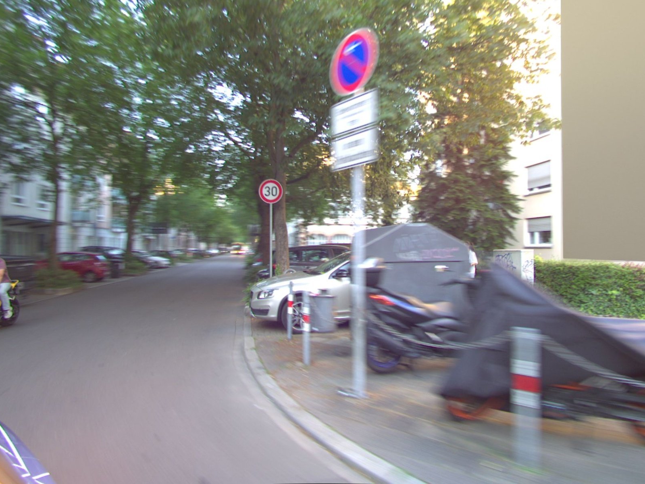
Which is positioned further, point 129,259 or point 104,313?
point 129,259

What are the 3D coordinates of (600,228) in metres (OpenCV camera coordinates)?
(12.22, -0.58, 17.52)

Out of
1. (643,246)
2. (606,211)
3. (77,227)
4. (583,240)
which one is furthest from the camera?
(77,227)

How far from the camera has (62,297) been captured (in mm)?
15084

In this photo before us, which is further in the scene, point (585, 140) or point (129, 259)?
point (129, 259)

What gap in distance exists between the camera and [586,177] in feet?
59.6

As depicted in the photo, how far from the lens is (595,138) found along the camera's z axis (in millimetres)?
17476

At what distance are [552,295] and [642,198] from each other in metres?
16.7

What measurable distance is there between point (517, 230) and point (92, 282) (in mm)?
22771

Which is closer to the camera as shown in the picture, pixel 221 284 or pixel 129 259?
pixel 221 284

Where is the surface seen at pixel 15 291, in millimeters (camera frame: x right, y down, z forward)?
(-6277, 985, 8314)

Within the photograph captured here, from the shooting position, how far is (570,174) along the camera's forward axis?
18895 mm

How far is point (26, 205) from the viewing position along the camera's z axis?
82.1ft

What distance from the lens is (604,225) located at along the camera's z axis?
1761 cm

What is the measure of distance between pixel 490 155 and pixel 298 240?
45.1 metres

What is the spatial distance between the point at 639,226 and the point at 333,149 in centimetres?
1679

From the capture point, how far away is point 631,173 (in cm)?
1583

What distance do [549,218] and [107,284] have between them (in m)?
22.7

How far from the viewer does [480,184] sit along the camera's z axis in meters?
20.0

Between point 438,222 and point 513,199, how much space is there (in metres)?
4.58

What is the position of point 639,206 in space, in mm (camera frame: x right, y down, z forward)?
(12331, -1342, 15495)

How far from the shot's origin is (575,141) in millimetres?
18516

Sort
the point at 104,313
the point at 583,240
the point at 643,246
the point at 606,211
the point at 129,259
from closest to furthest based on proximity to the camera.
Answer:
the point at 104,313
the point at 643,246
the point at 606,211
the point at 583,240
the point at 129,259
